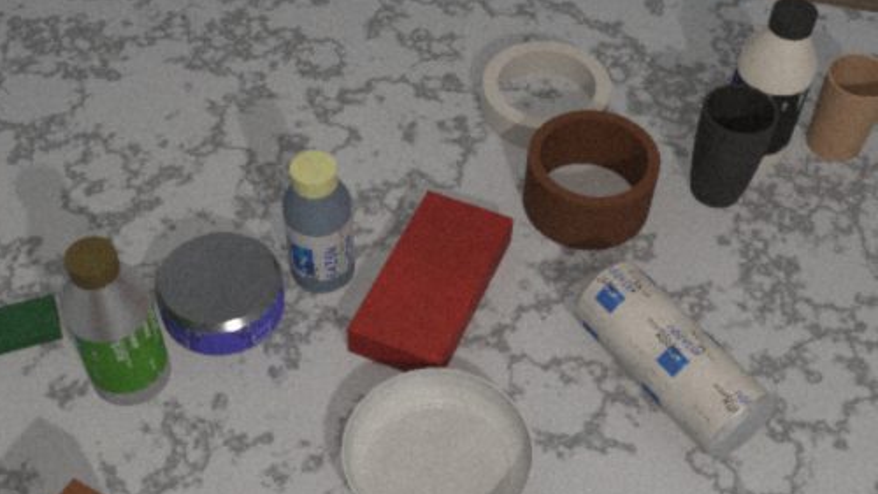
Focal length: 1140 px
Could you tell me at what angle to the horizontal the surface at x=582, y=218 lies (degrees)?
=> 90
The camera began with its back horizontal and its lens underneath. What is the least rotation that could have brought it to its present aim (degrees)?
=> 39
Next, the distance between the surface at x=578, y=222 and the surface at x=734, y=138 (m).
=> 0.12
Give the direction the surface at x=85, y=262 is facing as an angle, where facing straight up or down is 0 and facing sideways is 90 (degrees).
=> 0
